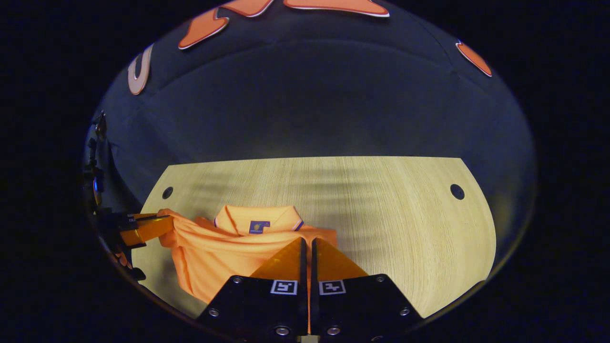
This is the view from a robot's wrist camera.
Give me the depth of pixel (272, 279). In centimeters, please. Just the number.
6.6
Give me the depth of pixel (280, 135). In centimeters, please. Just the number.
32.1
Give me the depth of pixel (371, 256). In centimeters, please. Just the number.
19.0
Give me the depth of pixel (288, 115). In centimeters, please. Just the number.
27.4
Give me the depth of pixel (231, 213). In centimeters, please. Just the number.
27.1
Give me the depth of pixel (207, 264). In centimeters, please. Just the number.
18.2
